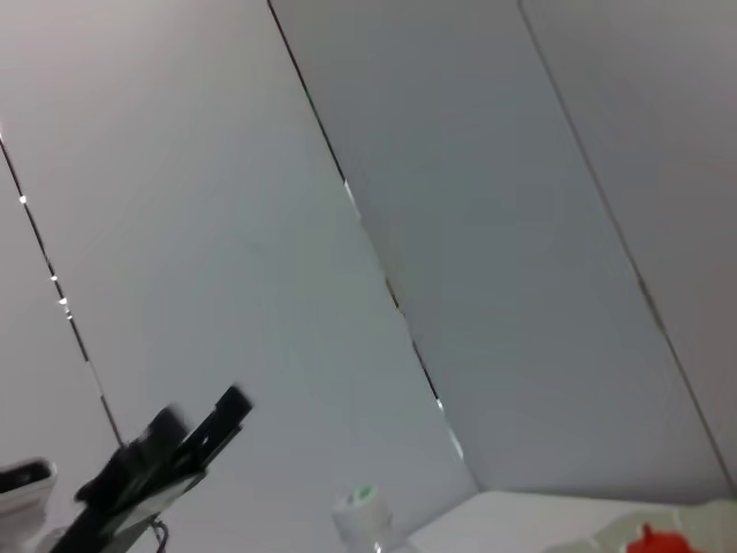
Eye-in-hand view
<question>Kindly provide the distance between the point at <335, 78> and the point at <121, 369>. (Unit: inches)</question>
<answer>Around 18.1 in, point to point.</answer>
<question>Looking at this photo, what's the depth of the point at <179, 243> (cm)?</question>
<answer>The depth is 88.3 cm.</answer>
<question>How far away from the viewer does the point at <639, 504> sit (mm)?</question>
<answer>720 mm, roughly.</answer>
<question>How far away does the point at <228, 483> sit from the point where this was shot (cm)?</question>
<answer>The camera is 85.7 cm from the point at <228, 483>.</answer>
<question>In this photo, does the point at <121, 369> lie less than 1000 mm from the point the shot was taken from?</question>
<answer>yes</answer>
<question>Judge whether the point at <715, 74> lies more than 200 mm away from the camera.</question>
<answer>yes</answer>
